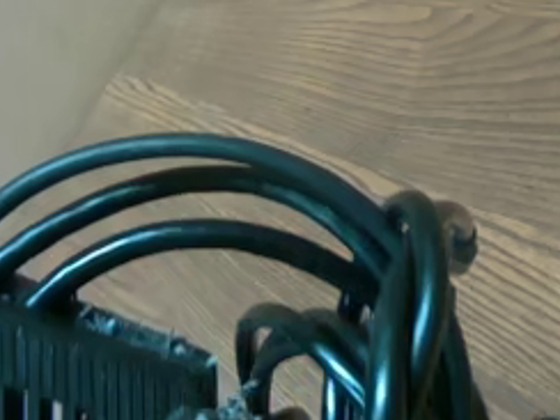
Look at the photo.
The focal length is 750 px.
Who's farther from the camera here, the spot at (545, 81) or the spot at (164, 106)? -> spot at (164, 106)
Which lies at the greater depth: the spot at (170, 21) or the spot at (389, 145)? -> spot at (170, 21)
What distance separates the spot at (170, 21) from the spot at (409, 313), in metres? Number only. -> 0.785
What is the distance between the camera and the spot at (352, 368), in metres? Number only. -> 0.112
